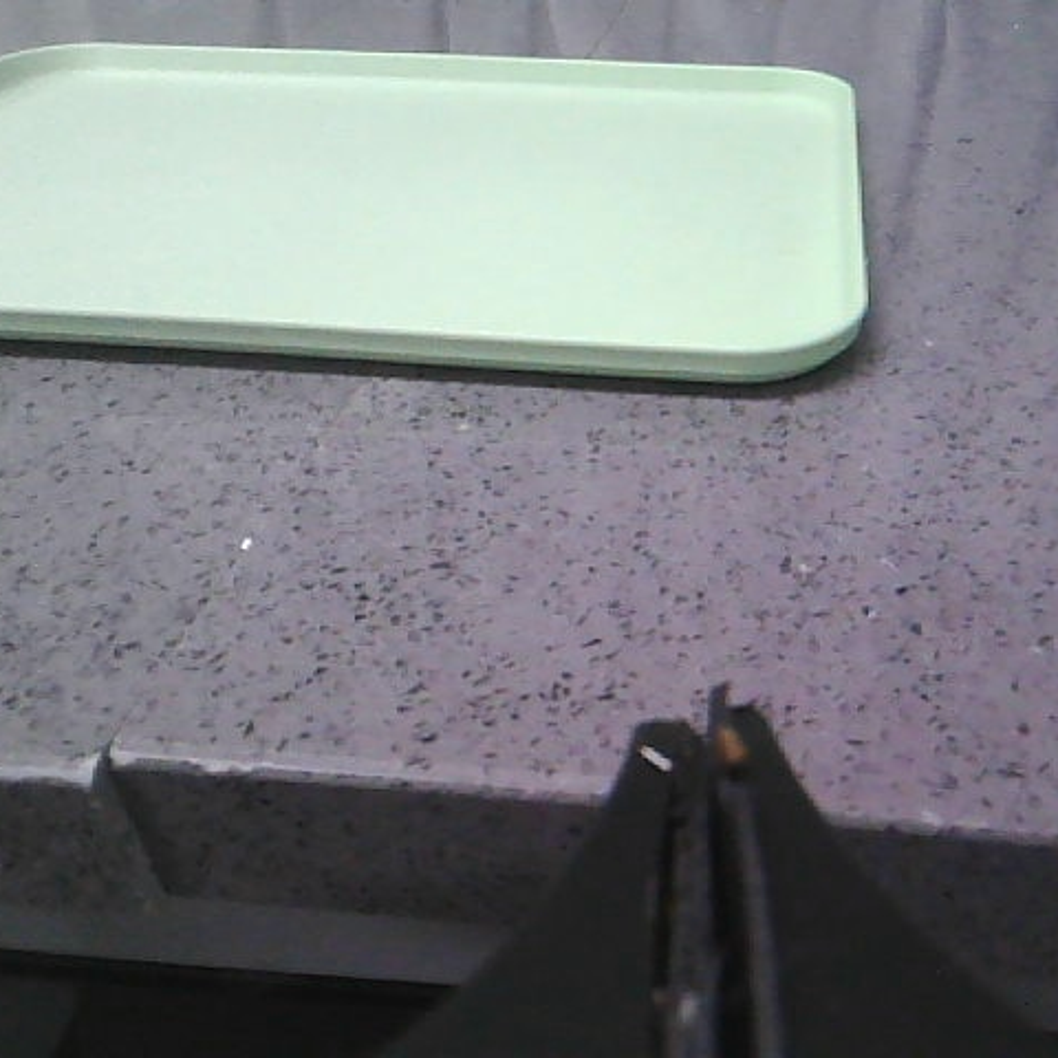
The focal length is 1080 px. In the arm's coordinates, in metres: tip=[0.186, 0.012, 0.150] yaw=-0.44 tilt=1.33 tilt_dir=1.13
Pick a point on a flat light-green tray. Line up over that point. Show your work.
Flat light-green tray: pixel (428, 210)
Where the gripper would land: (719, 1039)
Offset right in the image: about -0.088 m
Offset up in the image: about 0.277 m
Image right, in the arm's axes = (cos(yaw), sin(yaw)) = (cos(-0.44), sin(-0.44)) = (0.905, -0.426)
Image up, in the arm's axes = (-sin(yaw), cos(yaw)) = (0.426, 0.905)
Move = offset right * image right + offset up * image up = -0.088 * (0.905, -0.426) + 0.277 * (0.426, 0.905) = (0.038, 0.288) m
Target = tip + move = (0.186, 0.012) + (0.038, 0.288) = (0.224, 0.300) m
Distance to move = sqrt(0.038^2 + 0.288^2) = 0.290 m
Lined up before the move (within 0.02 m)? 0.290 >= 0.02, so no
